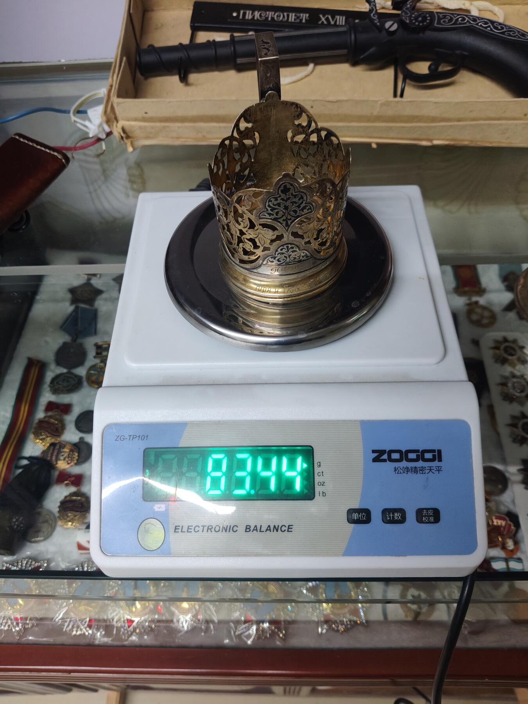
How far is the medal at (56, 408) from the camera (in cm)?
62.0
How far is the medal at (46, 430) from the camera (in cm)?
60.4
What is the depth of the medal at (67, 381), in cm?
62.5
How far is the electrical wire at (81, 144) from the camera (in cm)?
49.6
